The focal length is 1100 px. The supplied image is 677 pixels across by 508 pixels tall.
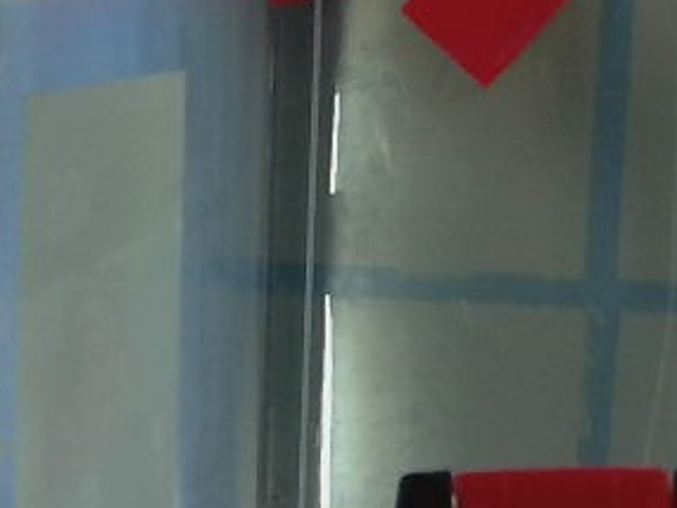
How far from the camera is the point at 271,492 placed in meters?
0.357

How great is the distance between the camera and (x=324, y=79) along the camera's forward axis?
327 millimetres

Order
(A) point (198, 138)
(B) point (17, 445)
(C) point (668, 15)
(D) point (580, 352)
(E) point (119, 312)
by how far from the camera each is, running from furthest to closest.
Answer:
(D) point (580, 352)
(C) point (668, 15)
(A) point (198, 138)
(E) point (119, 312)
(B) point (17, 445)

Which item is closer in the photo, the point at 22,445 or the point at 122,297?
the point at 22,445

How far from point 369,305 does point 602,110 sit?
9.2cm

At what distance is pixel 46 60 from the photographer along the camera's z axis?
0.655 feet

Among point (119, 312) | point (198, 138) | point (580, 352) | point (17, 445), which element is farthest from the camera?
point (580, 352)

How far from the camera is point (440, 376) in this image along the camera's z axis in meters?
0.342

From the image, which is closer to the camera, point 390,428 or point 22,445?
point 22,445

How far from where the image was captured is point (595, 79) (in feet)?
1.039

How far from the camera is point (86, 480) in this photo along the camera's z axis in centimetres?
23.3

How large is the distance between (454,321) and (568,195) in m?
0.052

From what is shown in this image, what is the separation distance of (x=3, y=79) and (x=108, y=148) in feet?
0.137

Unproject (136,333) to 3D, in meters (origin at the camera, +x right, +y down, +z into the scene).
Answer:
(-0.044, 0.017, 0.251)

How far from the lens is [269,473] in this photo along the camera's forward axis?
0.356 m

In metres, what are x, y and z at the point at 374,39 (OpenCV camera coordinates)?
(0.010, -0.063, 0.322)

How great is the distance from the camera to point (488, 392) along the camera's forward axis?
1.118 ft

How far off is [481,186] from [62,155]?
150 mm

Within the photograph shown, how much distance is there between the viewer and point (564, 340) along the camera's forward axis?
33.5 centimetres

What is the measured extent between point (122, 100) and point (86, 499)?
0.080 m

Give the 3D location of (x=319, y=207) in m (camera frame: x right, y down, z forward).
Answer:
(-0.006, -0.014, 0.336)

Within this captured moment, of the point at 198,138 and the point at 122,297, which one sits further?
the point at 198,138

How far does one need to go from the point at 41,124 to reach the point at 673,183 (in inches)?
7.63
